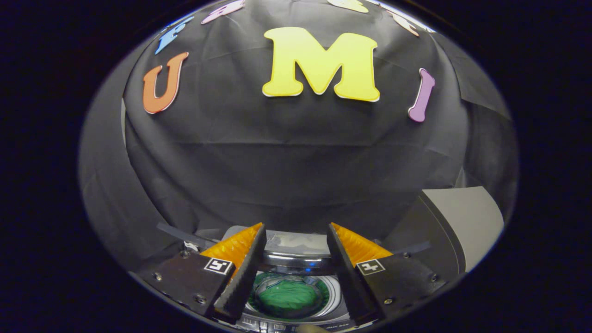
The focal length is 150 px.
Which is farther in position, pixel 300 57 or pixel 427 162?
pixel 427 162

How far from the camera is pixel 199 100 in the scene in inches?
14.57

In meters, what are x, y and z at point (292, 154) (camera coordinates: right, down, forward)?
(-0.026, -0.052, 0.495)

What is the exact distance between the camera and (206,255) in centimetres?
7.2

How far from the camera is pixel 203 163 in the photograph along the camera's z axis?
500 mm

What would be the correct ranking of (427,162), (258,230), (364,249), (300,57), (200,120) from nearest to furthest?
1. (364,249)
2. (258,230)
3. (300,57)
4. (200,120)
5. (427,162)

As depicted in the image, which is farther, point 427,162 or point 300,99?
point 427,162

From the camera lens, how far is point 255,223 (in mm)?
709

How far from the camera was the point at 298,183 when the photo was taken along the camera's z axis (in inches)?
22.34

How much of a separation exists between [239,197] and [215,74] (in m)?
0.57

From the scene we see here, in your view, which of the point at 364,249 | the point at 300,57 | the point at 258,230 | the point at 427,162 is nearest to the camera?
the point at 364,249

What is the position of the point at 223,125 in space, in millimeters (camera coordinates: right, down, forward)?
(-253, -164, 426)

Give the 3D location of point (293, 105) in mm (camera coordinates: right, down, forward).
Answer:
(-19, -211, 402)

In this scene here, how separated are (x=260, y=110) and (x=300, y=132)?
5.81 inches

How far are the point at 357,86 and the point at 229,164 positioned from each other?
53.4cm

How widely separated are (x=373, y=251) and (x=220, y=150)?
537mm

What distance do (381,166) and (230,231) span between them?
22.96 inches

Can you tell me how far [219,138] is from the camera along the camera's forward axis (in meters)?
0.45

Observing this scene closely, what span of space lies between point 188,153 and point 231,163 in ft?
0.68

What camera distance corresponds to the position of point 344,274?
71mm

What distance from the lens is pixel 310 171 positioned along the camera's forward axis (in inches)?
21.07

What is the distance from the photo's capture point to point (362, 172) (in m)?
0.55

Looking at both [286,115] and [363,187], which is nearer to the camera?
[286,115]
